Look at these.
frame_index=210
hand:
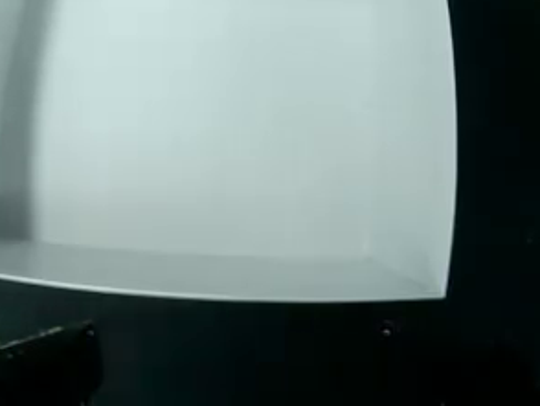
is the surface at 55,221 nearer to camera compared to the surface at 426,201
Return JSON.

{"estimate": false}

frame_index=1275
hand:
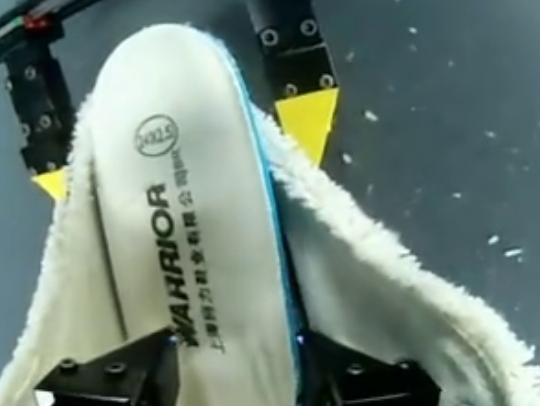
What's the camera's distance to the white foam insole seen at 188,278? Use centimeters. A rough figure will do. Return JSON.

{"estimate_cm": 11}

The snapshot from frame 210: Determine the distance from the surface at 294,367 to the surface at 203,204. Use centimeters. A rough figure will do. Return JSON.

{"estimate_cm": 18}

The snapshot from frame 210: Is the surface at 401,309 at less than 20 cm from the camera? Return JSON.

{"estimate": false}

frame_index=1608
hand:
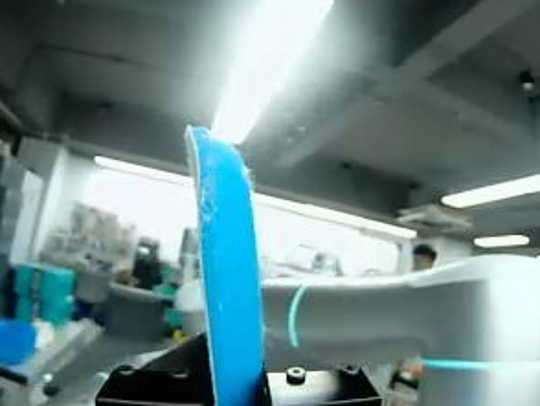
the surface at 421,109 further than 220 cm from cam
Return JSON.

{"estimate": true}

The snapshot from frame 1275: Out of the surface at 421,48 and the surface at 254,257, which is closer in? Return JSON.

{"estimate": "surface at 254,257"}

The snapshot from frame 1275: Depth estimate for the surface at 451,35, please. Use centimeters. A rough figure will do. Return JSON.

{"estimate_cm": 14}

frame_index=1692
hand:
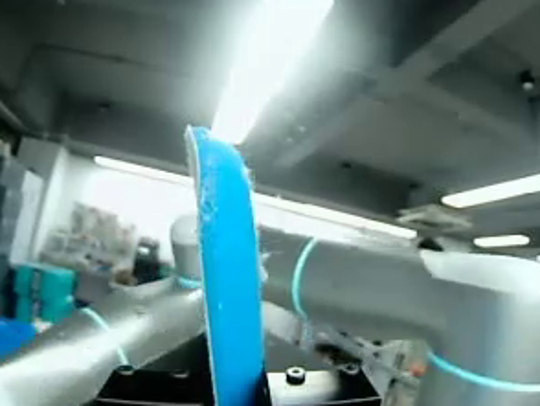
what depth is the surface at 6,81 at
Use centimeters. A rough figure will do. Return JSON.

{"estimate_cm": 316}

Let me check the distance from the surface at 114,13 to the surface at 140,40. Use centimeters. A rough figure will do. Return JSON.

{"estimate_cm": 37}

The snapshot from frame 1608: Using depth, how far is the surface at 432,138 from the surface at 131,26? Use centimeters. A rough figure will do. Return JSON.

{"estimate_cm": 295}

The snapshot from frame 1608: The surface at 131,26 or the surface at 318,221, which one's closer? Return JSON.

{"estimate": "surface at 131,26"}

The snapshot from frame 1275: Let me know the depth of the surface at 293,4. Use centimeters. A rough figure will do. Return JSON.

{"estimate_cm": 11}

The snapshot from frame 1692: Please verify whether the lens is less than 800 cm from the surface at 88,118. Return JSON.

{"estimate": true}

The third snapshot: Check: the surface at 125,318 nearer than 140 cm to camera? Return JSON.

{"estimate": false}

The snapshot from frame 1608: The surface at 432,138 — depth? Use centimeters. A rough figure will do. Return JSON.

{"estimate_cm": 356}

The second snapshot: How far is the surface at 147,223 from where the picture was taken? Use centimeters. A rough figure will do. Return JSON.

{"estimate_cm": 12}

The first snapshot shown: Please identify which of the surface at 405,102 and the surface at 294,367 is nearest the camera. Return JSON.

{"estimate": "surface at 405,102"}

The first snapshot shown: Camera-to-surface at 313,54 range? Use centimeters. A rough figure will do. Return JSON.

{"estimate_cm": 35}

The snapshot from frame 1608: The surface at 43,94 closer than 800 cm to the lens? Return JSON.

{"estimate": true}

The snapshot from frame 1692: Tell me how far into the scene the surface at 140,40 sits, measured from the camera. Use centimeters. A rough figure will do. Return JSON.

{"estimate_cm": 302}

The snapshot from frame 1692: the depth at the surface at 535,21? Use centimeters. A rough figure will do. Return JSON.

{"estimate_cm": 197}

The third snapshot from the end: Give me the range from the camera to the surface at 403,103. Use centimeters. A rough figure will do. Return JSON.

{"estimate_cm": 14}

